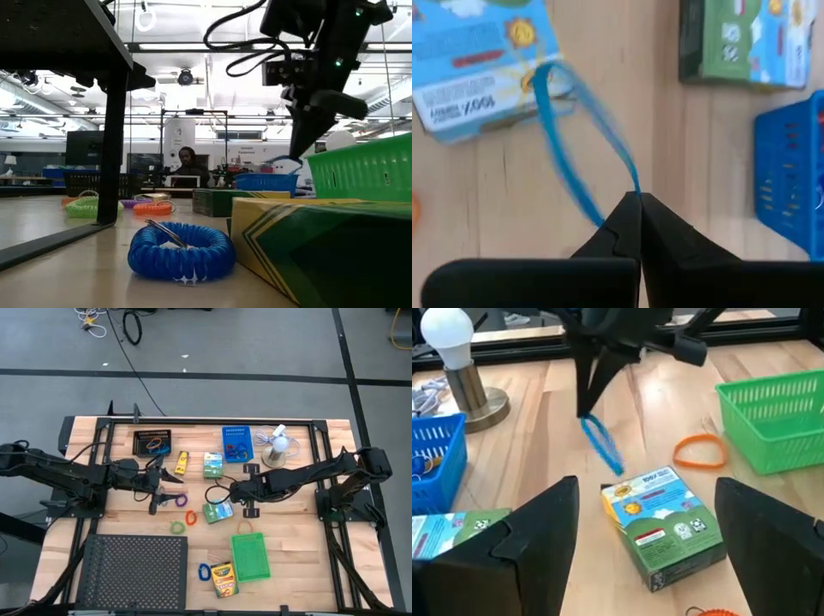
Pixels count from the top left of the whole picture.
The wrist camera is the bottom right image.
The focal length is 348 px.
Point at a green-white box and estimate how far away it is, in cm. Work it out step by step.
Pixel: (663, 520)
Opposite edges: (641, 475), (690, 573)
Apparent size = sqrt((690 - 641)^2 + (573 - 475)^2) = 110 px
True size: about 9.7 cm
Distance = focal length * true size / apparent size = 348 * 9.7 / 110 = 30.7 cm
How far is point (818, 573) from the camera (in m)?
0.06
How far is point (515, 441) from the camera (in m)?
0.44
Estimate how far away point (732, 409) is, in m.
0.37
